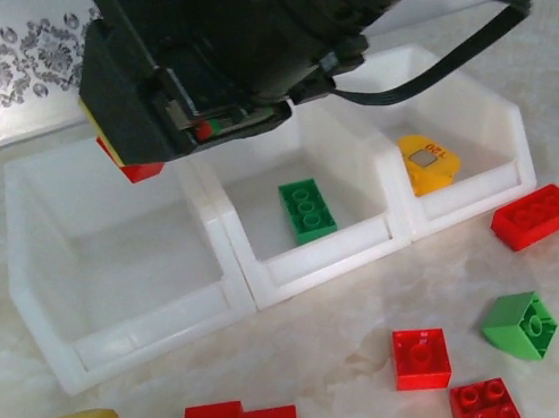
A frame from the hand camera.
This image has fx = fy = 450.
[request] Scanning this photo from bottom to top, which do you reach first, the green brick at <304, 204> or the green lego at <521, 326>? Format: JSON
[reply] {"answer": "the green lego"}
[request] If this image were a map with north pointing up, which of the green lego at <521, 326> or the green brick at <304, 204> would lie further north? Format: JSON
[reply] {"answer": "the green brick"}
[request] Which horizontal direction in the image must a gripper holding the green brick at <304, 204> go to deliver it to the green lego at <521, 326>, left or right? Format: JSON
[reply] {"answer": "right"}
[request] Suppose a straight sweep across the picture passes the green brick at <304, 204> and then the green lego at <521, 326>. Does it end on the right or left side? Format: JSON
[reply] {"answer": "right"}
